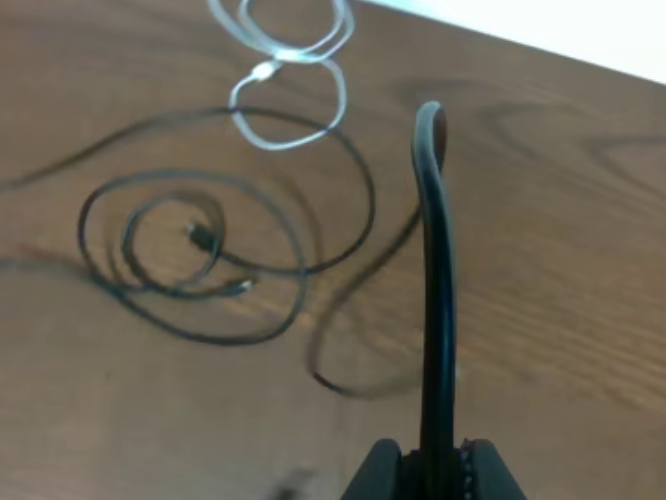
Is the black coil at (191, 252) at less than 300 mm from the camera?
Answer: nope
How far off is the surface at (411, 234) from the black coil at (191, 252)? Measure in mm. Number only.
Answer: 191
So how far is the surface at (152, 180) from the surface at (234, 104)? Measure in mm. Number only.
Answer: 104
If you measured straight from the surface at (483, 212) to the surface at (579, 482) with a ruler, what would you get? Measure in mm. Number only.
Answer: 251
Judging by depth only, is the surface at (234, 104) nearer to the viewer than the surface at (579, 482)?
Answer: nope
